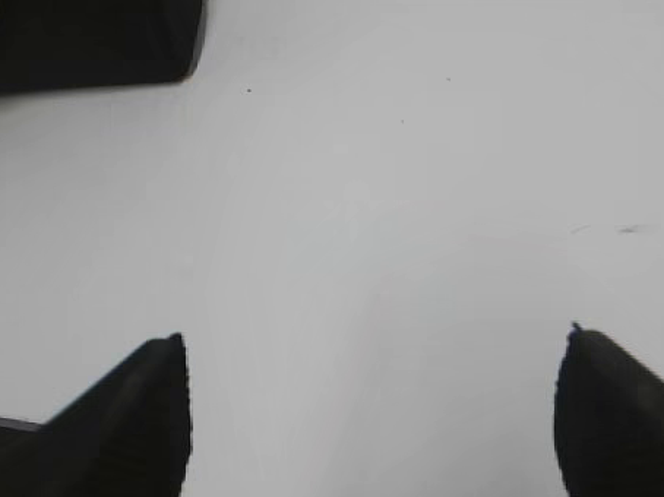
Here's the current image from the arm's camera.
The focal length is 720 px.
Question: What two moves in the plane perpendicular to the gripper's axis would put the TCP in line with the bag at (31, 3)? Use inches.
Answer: left by 7.1 in, then up by 1.2 in

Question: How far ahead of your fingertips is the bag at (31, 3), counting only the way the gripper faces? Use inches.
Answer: about 12.5 in

